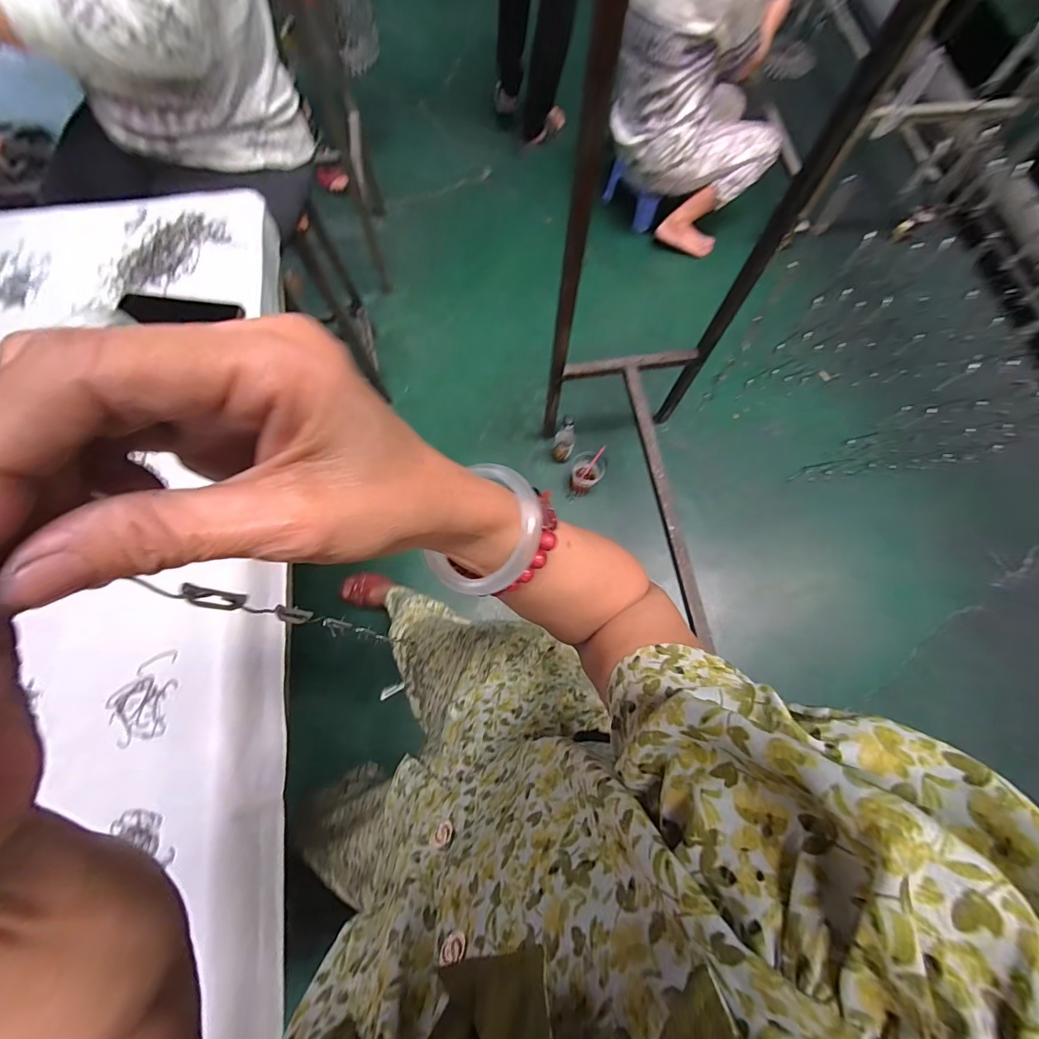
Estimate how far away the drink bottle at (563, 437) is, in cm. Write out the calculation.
Edge pixels: (571, 418), (556, 462)
Actual size ≈ 14.0 cm
Apparent size = √((571 - 556)² + (462 - 418)²) = 46 px
Focal length ≈ 440 px
Distance from the camera = focal length · actual size / apparent size = 440 · 14.0 / 46 = 133.9 cm
